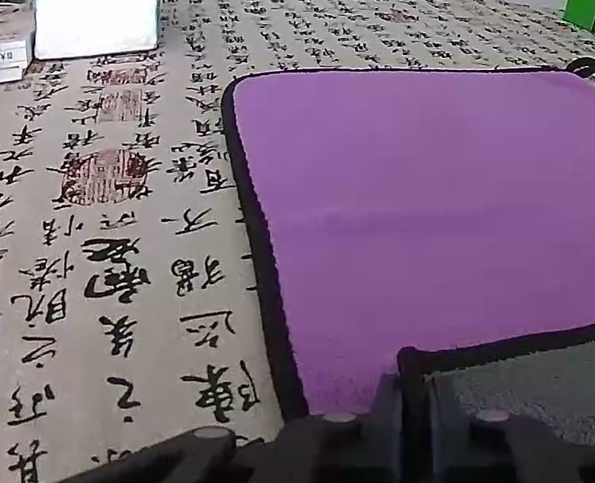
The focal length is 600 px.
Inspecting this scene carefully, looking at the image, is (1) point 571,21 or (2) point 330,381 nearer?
(2) point 330,381

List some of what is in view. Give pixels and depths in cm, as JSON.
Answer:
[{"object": "calligraphy-print tablecloth", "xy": [22, 273], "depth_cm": 22.2}, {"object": "purple towel", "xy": [484, 201], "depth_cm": 27.3}]

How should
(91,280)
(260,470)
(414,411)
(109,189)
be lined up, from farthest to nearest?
1. (109,189)
2. (91,280)
3. (414,411)
4. (260,470)

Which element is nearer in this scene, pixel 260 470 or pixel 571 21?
pixel 260 470

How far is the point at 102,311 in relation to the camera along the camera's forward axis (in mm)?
207

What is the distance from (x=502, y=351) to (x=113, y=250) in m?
0.15

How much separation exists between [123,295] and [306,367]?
7.6 centimetres

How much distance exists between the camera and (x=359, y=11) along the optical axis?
59.8 centimetres

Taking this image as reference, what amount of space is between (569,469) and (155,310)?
163mm

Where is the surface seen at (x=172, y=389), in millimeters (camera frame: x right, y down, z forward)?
(-40, 46, 180)

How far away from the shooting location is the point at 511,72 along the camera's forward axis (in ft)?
1.44

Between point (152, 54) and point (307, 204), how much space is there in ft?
0.84

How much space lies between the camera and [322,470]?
0.08m

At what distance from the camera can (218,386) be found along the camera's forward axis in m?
0.18

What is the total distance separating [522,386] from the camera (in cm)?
16.5

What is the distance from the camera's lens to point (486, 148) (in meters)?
0.32

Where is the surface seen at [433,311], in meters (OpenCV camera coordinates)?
(0.048, 0.025, 0.209)

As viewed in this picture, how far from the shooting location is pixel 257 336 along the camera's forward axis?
0.660ft
